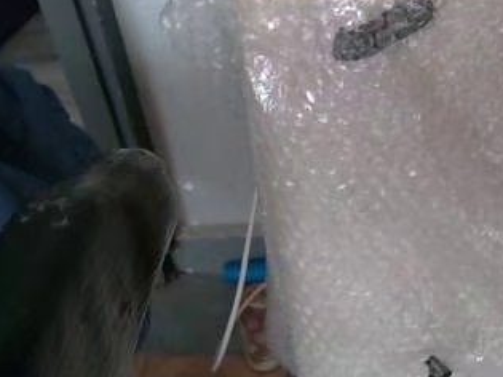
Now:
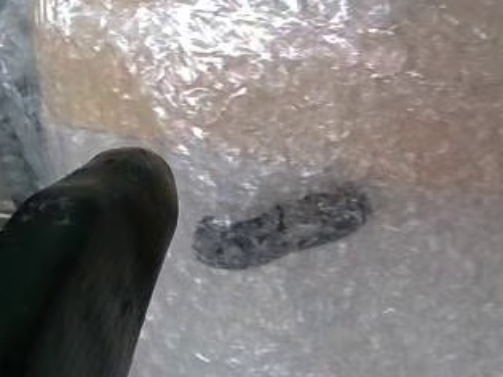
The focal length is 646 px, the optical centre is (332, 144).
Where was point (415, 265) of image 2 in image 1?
[466, 38]
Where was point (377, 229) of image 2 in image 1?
[441, 17]
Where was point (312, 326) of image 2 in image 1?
[409, 94]
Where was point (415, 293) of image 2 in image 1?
[468, 57]
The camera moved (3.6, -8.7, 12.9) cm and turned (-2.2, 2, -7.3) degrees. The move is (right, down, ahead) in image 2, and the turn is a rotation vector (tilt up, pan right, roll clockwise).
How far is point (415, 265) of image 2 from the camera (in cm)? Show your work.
Match in image 1: (466, 38)
Lens distortion: small
Without the rotation = (466, 38) rotated by (2.2, -2, 7.3) degrees = (457, 30)
Parallax in y = 30 - 265 = -235 px
Pixels from centre = 30 - 144 = -114 px
Depth = (focal length * move down - pixels from centre * move ahead) / parallax = (646 * (-8.7) - (-114) * 12.9) / (-235) = (-5620.2 - (-1470.6)) / (-235) = -4149.6 / (-235) = 17.7 cm
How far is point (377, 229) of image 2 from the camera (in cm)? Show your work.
Match in image 1: (441, 17)
Lens distortion: small
Without the rotation = (441, 17) rotated by (2.2, -2, 7.3) degrees = (436, 5)
Parallax in y = 5 - 229 = -224 px
Pixels from centre = 5 - 144 = -139 px
Depth = (focal length * move down - pixels from centre * move ahead) / parallax = (646 * (-8.7) - (-139) * 12.9) / (-224) = (-5620.2 - (-1793.1)) / (-224) = -3827.1 / (-224) = 17.1 cm
